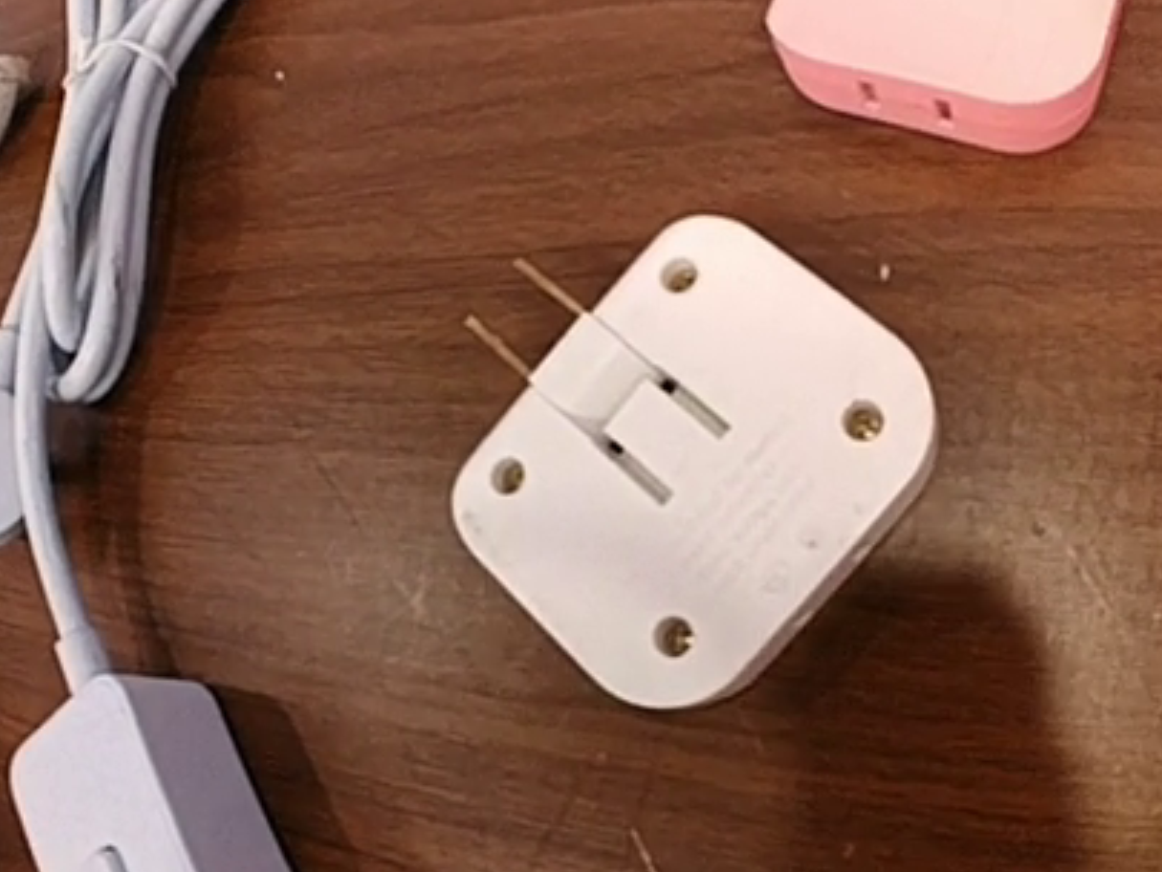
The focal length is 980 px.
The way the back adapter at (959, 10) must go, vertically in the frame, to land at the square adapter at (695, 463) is down.
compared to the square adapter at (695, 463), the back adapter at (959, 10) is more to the right in this shot.
